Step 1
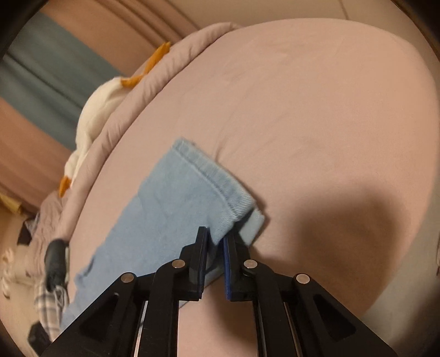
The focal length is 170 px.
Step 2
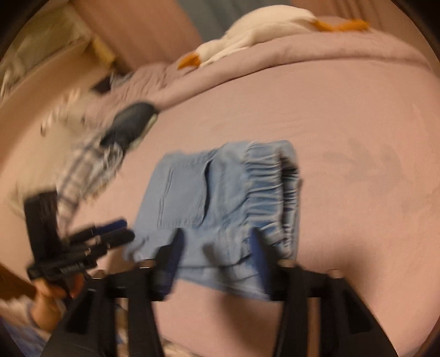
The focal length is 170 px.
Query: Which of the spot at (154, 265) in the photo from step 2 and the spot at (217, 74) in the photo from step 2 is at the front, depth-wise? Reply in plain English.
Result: The closer one is the spot at (154, 265) in the photo from step 2.
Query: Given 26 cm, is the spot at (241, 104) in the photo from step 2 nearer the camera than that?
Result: No
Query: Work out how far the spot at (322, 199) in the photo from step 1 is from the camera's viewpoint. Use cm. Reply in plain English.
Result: About 10.1 cm from the camera.
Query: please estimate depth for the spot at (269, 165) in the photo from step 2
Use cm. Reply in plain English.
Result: 13.0 cm or so.
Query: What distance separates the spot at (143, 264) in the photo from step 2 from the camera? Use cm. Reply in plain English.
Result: Roughly 7.4 cm from the viewpoint.
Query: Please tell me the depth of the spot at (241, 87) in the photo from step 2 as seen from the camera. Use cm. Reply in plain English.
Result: Close to 39.0 cm.
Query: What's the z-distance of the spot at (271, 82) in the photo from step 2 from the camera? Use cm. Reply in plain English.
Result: I'd say 32.8 cm.
